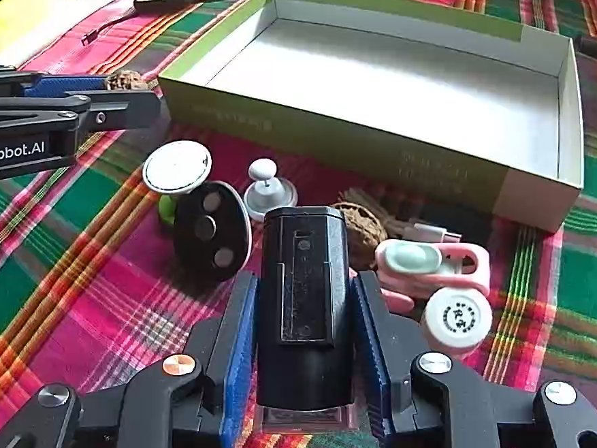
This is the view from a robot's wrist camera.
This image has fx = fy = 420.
From the viewpoint of this photo, the black block is 11cm away.
The distance from the camera to the white knob is 19cm.
The white disc has a width of 4cm.
Comparing the white disc with the small white jar, the nearer to the camera is the small white jar.
Relative to the camera, the pink clip sits at a depth of 15cm.
